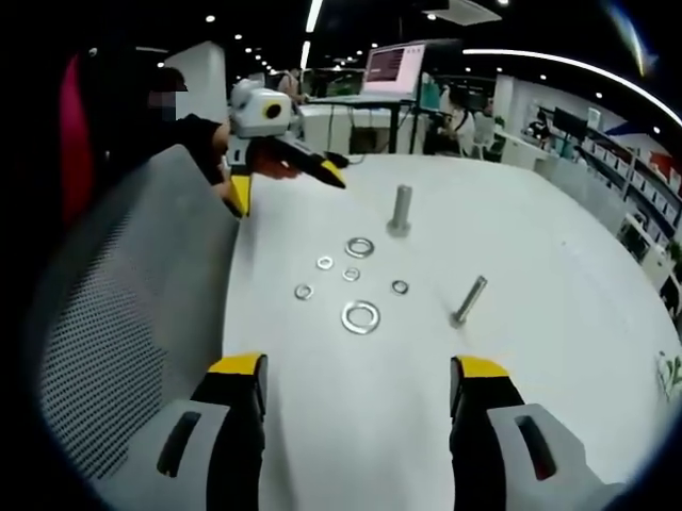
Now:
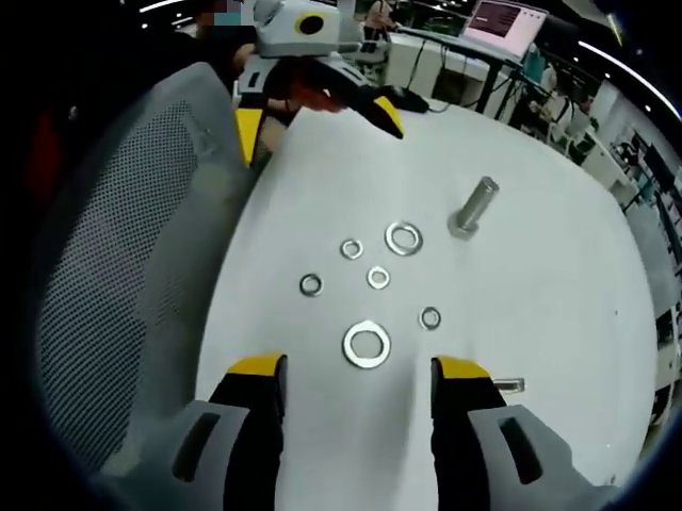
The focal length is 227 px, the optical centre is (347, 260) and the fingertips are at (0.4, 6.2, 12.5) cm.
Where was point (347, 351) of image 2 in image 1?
[347, 325]
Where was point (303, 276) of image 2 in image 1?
[295, 287]
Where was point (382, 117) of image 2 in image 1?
[328, 175]
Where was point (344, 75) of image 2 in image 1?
[297, 148]
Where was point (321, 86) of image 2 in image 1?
[280, 159]
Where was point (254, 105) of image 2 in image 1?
[242, 174]
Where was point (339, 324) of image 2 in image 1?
[334, 310]
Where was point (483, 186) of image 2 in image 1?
[401, 192]
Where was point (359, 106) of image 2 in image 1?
[311, 170]
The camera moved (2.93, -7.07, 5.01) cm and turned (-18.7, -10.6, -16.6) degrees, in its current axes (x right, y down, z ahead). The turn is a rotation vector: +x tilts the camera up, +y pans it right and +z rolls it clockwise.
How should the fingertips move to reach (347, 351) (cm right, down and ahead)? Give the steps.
Same point in image 1: (347, 325)
Lens distortion: small
Corrected for the turn = (347, 325) rotated by (18.7, 10.6, 16.6) degrees = (381, 254)
Disparity in y = 254 - 351 = -97 px
Pixels from centre = 254 - 260 = -6 px
Depth = (focal length * move down - pixels from centre * move ahead) / disparity = (227 * (-7.07) - (-6) * 5.01) / (-97) = (-1604.89 - (-30.06)) / (-97) = -1574.83 / (-97) = 16.2 cm
Right of the camera ~ 0.0 cm
Down from the camera ~ 6.9 cm
Offset = (right, down, depth) - fingertips = (0.0, 6.9, 16.2) - (0.4, 6.2, 12.5) = (-0.4, 0.7, 3.7) cm
If I closed now, would that point be between the fingertips? no
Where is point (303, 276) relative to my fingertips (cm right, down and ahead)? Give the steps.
Same point in image 1: (295, 287)
Lens distortion: small
Corrected for the turn = (295, 287) rotated by (18.7, 10.6, 16.6) degrees = (342, 203)
Disparity in y = 203 - 276 = -73 px
Pixels from centre = 203 - 260 = -57 px
Depth = (focal length * move down - pixels from centre * move ahead) / disparity = (227 * (-7.07) - (-57) * 5.01) / (-73) = (-1604.89 - (-285.57)) / (-73) = -1319.32 / (-73) = 18.1 cm
Right of the camera = (x - centre x) * depth / focal length = (303 - 347) * 18.1 / 227 = -3.5 cm
Down from the camera = (y - centre y) * depth / focal length = (276 - 260) * 18.1 / 227 = 1.3 cm
Offset = (right, down, depth) - fingertips = (-3.5, 1.3, 18.1) - (0.4, 6.2, 12.5) = (-3.9, -4.9, 5.6) cm
If I closed now, would that point be between the fingertips? no
